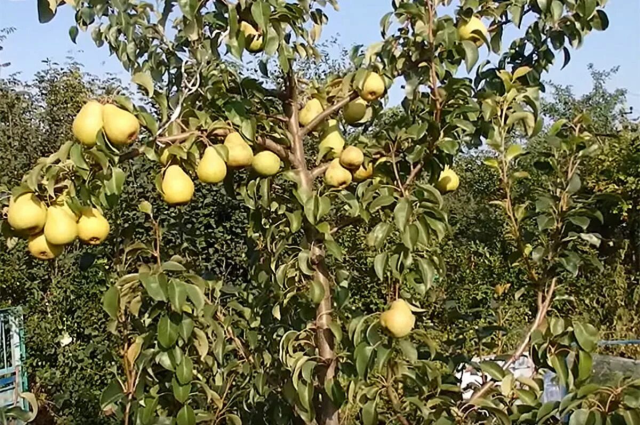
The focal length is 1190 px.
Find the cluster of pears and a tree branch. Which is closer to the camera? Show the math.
Cluster of pears: at (215, 168), depth: about 239.1 cm
Tree branch: at (327, 113), depth: about 268.5 cm
Compare the depths: 239.1 < 268.5
Answer: cluster of pears
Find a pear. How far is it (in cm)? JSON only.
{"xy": [88, 123], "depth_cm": 229.3}
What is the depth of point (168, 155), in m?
2.428
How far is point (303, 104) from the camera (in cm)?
283.9
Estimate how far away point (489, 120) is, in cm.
262.4
